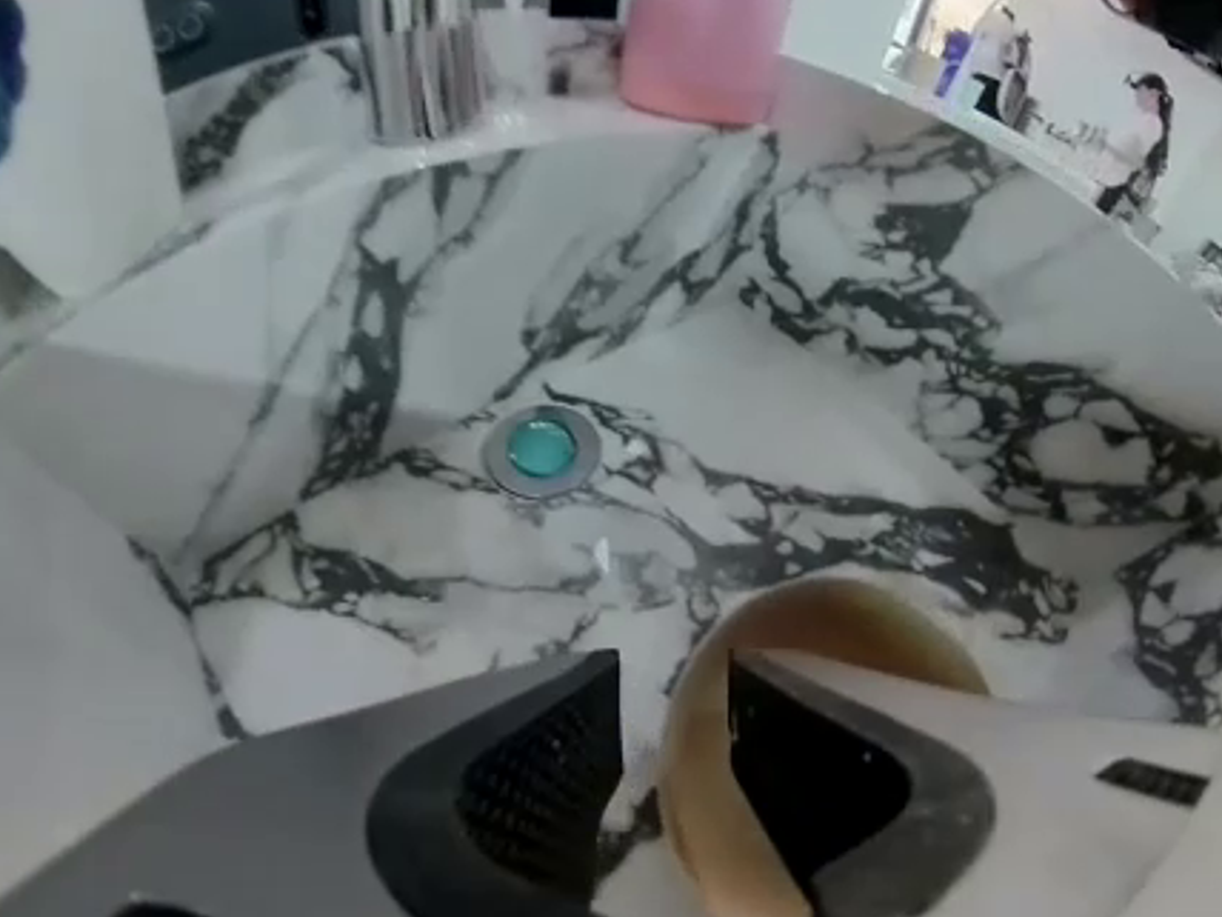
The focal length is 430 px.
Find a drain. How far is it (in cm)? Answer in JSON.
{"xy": [546, 449], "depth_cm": 21.8}
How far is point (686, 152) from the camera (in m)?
0.195
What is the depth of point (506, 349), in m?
0.209
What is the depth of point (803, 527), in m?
0.212
